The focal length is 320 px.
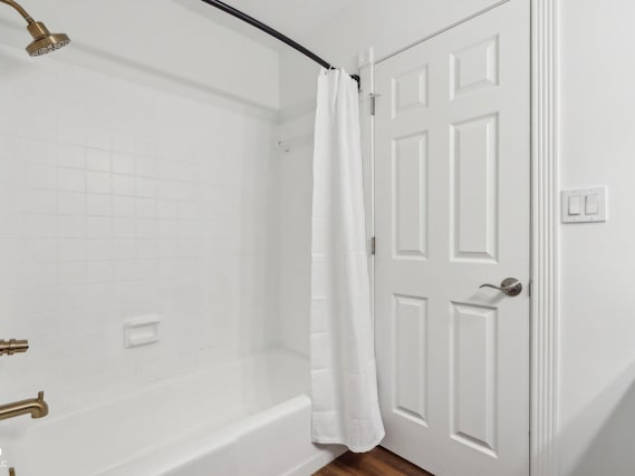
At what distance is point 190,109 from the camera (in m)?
1.78

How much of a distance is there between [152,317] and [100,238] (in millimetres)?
475

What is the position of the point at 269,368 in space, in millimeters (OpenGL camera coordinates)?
(-309, -835, -2011)

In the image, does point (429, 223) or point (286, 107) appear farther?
point (286, 107)

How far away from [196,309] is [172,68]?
1.35 meters

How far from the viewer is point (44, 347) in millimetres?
1347

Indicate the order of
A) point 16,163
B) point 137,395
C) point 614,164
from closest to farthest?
1. point 614,164
2. point 16,163
3. point 137,395

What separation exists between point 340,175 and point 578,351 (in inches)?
43.1

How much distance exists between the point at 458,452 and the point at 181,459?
3.58 ft

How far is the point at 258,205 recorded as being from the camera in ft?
6.91

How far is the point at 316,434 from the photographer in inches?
57.0

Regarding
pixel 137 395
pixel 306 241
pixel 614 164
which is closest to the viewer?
pixel 614 164

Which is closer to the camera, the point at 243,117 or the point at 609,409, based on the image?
the point at 609,409

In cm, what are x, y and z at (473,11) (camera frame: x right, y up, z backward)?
(62, 90, -126)

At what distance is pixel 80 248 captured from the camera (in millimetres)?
1438

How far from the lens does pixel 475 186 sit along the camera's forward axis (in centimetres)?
127

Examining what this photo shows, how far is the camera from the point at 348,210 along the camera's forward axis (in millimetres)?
1459

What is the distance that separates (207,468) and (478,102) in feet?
5.55

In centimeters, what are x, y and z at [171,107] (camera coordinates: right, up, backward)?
(-80, 71, -171)

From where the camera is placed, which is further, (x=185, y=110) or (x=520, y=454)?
(x=185, y=110)

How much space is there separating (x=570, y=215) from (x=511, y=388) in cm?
66

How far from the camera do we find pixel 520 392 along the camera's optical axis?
3.85 feet

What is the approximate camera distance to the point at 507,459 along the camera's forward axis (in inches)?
47.4
